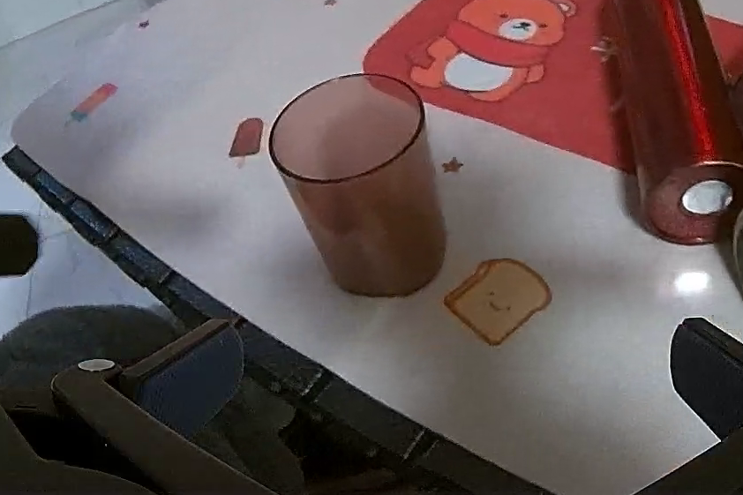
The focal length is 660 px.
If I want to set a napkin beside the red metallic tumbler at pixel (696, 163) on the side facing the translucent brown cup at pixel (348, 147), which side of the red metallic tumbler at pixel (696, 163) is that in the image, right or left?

left

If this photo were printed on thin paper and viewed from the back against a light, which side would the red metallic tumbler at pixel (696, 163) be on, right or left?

left

